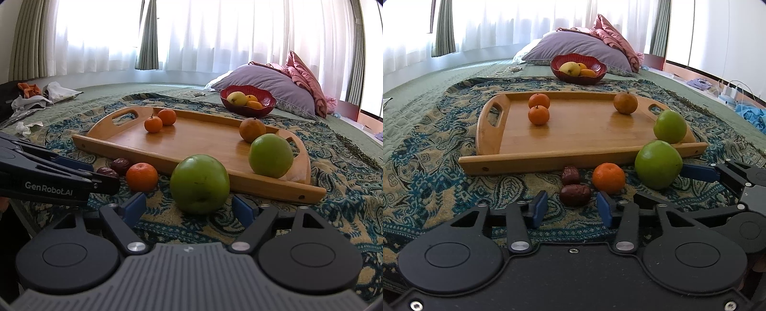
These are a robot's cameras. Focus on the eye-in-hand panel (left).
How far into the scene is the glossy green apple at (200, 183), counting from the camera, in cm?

14.7 cm

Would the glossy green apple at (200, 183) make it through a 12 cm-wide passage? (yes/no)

yes

